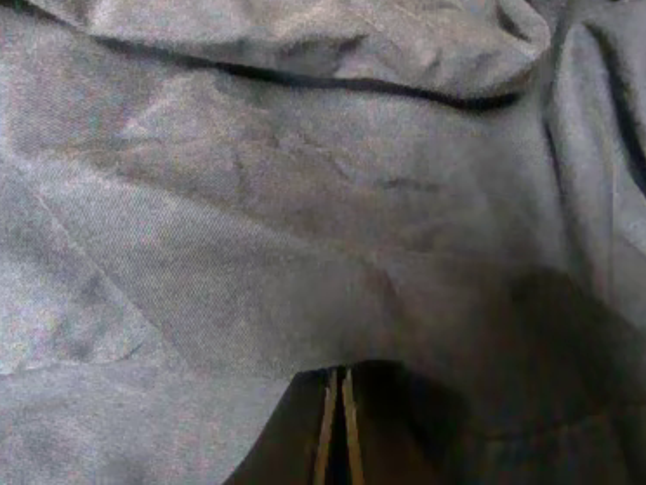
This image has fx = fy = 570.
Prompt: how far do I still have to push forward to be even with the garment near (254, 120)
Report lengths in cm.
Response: about 5.5 centimeters

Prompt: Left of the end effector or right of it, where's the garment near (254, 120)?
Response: left

